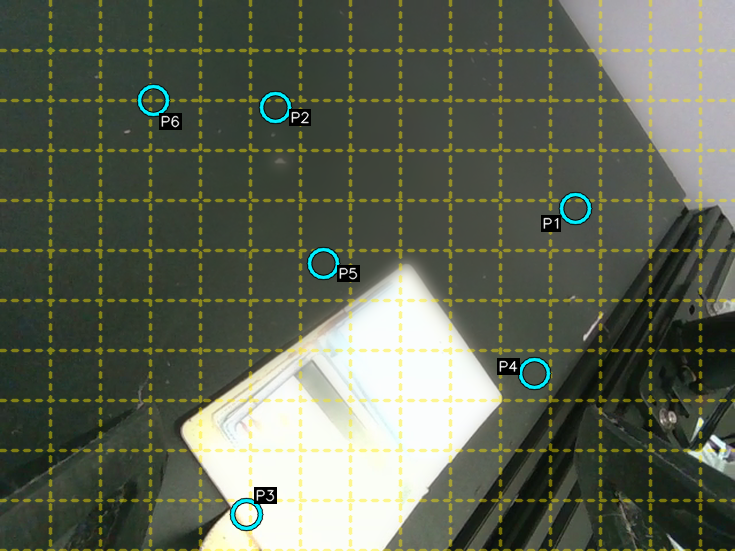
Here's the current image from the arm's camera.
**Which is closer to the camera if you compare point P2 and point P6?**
point P6

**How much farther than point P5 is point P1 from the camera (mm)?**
159 millimeters

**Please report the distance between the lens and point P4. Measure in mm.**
312 millimeters

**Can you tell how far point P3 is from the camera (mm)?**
189 millimeters

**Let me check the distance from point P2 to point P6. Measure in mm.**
70 millimeters

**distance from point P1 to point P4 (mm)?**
182 millimeters

